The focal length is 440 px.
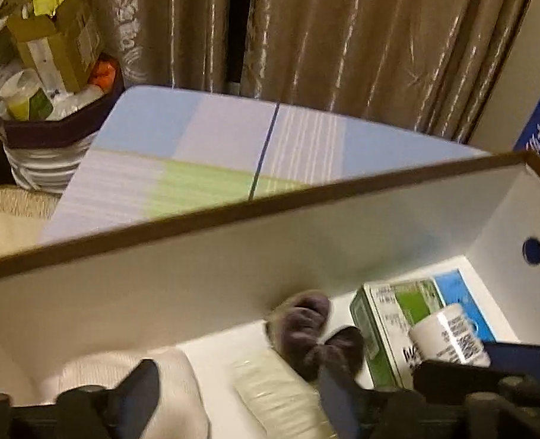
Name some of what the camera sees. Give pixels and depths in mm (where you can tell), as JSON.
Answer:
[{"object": "dark hair scrunchie", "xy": [308, 333], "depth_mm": 241}, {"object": "white cloth", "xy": [172, 419]}]

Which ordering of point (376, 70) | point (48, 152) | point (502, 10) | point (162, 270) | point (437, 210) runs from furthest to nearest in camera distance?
point (376, 70), point (502, 10), point (48, 152), point (437, 210), point (162, 270)

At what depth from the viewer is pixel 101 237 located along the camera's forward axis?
16.8cm

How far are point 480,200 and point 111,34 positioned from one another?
1340 mm

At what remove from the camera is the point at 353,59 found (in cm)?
129.7

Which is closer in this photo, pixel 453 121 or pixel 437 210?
pixel 437 210

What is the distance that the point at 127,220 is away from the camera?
0.323 metres

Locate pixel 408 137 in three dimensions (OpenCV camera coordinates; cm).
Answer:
(14.2, -8.6, 43.9)

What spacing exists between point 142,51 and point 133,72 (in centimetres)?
12.1

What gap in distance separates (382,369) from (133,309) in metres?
0.148

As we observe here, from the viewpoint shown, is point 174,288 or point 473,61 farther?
point 473,61

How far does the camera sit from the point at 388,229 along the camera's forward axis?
25.2 cm

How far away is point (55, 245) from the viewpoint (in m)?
0.161

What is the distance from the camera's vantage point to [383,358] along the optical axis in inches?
9.73

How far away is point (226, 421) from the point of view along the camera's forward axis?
0.231m

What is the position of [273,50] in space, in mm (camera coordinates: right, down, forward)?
(17, -533, 1332)

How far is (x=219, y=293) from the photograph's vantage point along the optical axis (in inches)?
9.05

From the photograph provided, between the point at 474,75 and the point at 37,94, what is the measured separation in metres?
1.173
